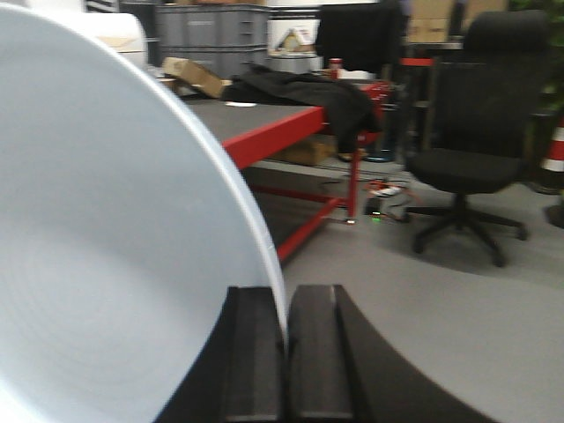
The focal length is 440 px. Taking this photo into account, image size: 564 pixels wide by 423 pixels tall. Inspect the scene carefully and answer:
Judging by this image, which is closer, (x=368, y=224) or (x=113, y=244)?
(x=113, y=244)

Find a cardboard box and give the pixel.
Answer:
[195, 74]

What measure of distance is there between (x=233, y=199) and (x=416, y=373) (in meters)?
0.063

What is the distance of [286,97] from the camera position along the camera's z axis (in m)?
1.326

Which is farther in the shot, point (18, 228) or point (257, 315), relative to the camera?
point (18, 228)

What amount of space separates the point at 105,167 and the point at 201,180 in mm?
39

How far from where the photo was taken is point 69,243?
0.516 feet

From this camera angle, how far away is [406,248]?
1.698 meters

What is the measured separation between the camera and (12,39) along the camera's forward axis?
0.422 ft

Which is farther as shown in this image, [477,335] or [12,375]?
[477,335]

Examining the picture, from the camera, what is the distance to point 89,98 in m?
0.133

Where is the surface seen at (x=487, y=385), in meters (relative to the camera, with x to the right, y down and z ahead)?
(0.551, 0.504, 1.174)

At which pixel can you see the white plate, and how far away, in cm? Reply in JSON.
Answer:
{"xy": [115, 221], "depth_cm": 14.9}

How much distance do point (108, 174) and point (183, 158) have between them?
3.5 cm

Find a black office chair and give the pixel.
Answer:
(467, 150)

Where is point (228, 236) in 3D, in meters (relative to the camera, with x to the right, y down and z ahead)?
(-0.016, 0.012, 0.128)

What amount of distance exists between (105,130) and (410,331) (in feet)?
4.177

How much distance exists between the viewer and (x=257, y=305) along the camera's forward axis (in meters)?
0.102

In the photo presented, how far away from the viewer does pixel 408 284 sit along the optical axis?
1461 millimetres

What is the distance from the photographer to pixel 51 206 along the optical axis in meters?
0.155
